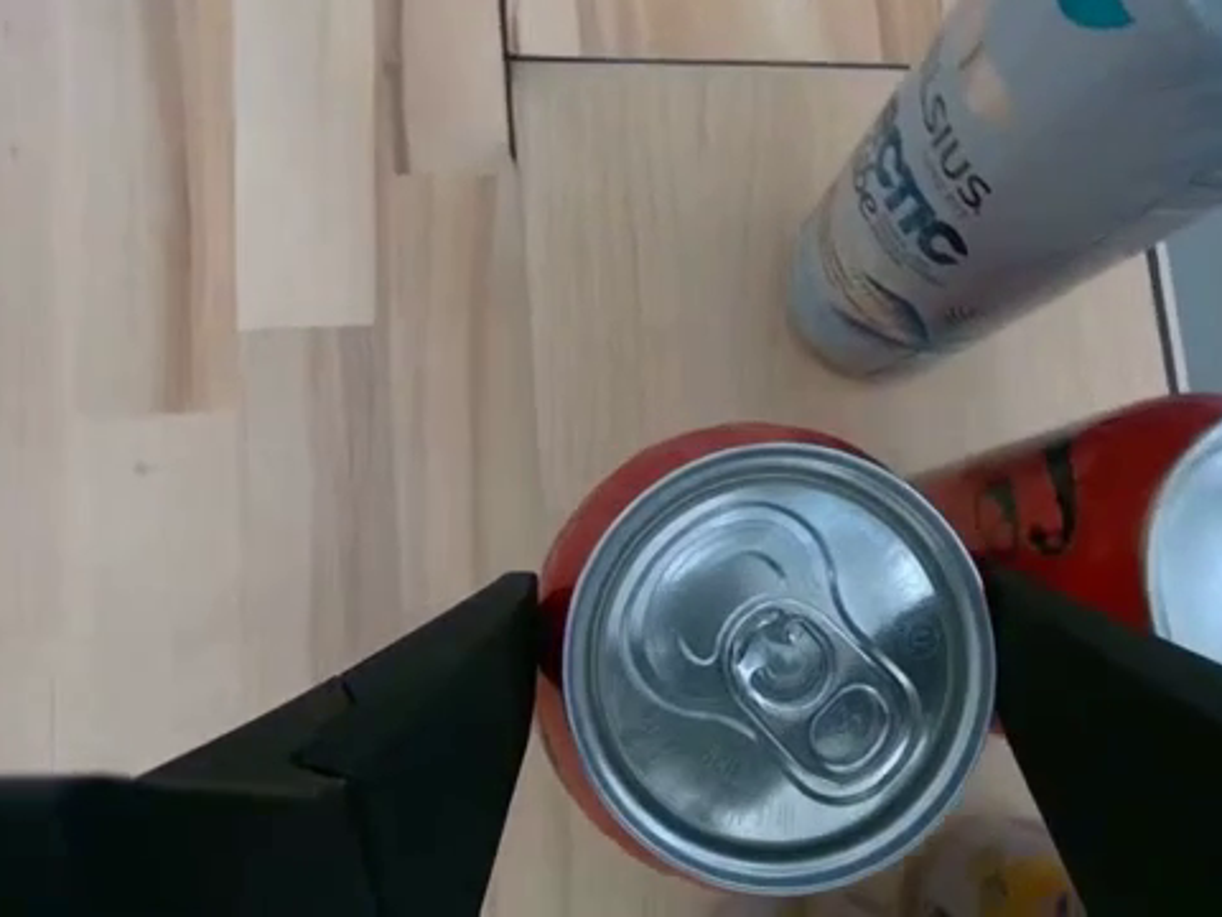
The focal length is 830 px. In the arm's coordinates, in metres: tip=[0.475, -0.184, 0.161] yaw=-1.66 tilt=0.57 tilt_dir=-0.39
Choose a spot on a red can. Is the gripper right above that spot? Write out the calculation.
Red can: pixel (765, 661)
Spot straight below the gripper: (773, 603)
Gap right in the picture: about -0.003 m
Gap up in the picture: about -0.007 m
Picture right, in the arm's axes = (cos(yaw), sin(yaw)) = (cos(-1.66), sin(-1.66)) = (-0.089, -0.996)
Picture up, in the arm's axes = (-sin(yaw), cos(yaw)) = (0.996, -0.089)
Move = gap right * picture right + gap up * picture up = -0.003 * (-0.089, -0.996) + (-0.007) * (0.996, -0.089) = (-0.007, 0.004) m
New position = tip + move = (0.475, -0.184) + (-0.007, 0.004) = (0.468, -0.180) m
Distance to move = sqrt((-0.007)^2 + 0.004^2) = 0.008 m
Lined up (within 0.02 m)? 0.008 < 0.02, so yes
